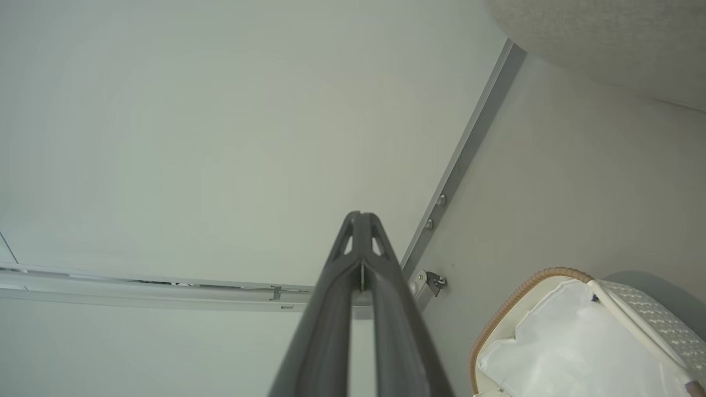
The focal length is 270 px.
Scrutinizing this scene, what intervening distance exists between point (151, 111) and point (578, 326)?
855 mm

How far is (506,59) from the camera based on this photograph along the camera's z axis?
0.598m

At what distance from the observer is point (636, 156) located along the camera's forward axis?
0.383 m

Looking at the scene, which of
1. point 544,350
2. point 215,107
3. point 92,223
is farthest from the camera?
point 92,223

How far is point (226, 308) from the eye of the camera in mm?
746

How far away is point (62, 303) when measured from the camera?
0.615 m

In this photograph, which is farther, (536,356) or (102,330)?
(102,330)

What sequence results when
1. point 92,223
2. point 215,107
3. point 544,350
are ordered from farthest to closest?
point 92,223 > point 215,107 > point 544,350

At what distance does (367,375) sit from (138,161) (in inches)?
30.46

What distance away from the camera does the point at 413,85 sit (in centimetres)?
60.6

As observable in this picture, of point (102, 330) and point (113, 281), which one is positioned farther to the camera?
point (113, 281)

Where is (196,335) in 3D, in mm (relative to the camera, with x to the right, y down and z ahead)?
(-396, 347, 672)

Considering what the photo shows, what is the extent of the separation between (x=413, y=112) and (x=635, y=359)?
559 millimetres

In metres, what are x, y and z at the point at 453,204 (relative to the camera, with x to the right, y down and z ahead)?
(0.302, 0.019, 0.815)

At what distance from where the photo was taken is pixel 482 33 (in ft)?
1.843

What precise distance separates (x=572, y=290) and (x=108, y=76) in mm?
863

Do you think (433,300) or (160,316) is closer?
(160,316)

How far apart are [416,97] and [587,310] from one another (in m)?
0.501

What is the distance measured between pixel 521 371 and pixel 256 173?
66.8 cm

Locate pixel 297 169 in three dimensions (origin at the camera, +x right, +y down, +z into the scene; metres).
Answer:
(-0.140, -0.074, 0.685)

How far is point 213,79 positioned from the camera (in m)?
0.546

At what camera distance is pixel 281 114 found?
0.607 metres

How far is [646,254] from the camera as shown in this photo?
35.7 cm
